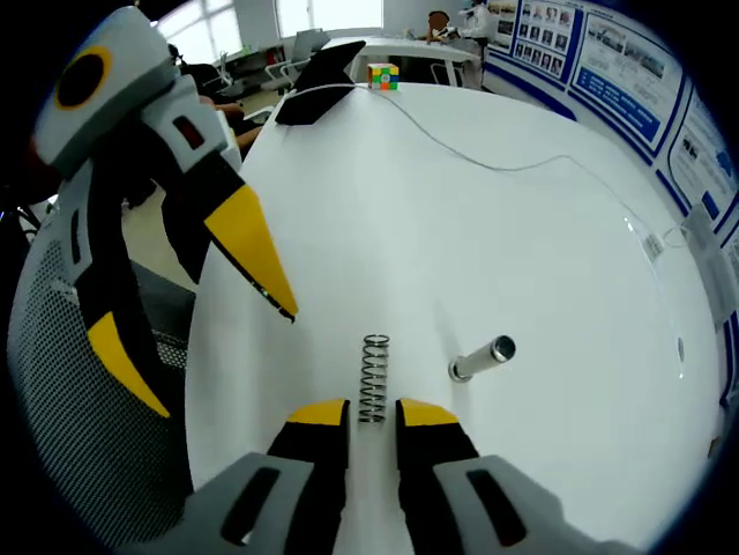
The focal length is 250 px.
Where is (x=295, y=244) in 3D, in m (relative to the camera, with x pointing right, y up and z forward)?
(-0.063, 0.033, 0.187)

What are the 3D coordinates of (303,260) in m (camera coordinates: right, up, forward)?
(-0.053, 0.019, 0.179)

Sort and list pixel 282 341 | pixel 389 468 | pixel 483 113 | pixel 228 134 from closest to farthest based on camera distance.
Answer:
1. pixel 228 134
2. pixel 389 468
3. pixel 282 341
4. pixel 483 113

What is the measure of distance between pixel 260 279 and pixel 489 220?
197 millimetres

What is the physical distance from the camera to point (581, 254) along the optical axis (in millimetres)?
181

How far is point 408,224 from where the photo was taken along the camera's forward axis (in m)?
0.19

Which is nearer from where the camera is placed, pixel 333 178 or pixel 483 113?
pixel 333 178

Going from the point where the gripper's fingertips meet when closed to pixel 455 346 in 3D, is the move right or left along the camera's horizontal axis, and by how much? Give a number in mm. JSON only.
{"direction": "right", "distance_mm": 48}

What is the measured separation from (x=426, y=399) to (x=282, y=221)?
0.594ft

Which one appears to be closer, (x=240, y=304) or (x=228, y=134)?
(x=228, y=134)

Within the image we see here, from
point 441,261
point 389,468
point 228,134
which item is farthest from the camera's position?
point 441,261

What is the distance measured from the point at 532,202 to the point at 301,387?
0.906ft

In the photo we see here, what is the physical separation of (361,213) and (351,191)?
3.3 centimetres

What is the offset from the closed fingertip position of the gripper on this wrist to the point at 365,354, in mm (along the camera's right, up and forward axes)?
(-9, 20, 19)

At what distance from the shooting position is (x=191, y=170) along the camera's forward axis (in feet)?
0.20

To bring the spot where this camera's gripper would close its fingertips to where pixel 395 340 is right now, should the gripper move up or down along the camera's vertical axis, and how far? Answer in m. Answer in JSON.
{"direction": "up", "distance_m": 0.028}

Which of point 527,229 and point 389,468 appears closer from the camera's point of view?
point 389,468

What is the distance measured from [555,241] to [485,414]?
0.18 metres

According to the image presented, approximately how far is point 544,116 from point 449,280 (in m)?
0.62

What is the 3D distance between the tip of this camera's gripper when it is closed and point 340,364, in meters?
0.03

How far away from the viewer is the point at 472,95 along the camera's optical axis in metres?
0.40

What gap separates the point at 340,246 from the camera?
18.5 centimetres

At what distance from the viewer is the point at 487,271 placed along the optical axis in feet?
0.57

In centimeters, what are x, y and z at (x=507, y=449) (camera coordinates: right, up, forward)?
(8.5, -10.3, 11.1)

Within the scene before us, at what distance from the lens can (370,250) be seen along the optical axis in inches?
7.18

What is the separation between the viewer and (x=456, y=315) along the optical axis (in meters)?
0.16

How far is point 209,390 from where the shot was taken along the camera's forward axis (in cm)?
13.1
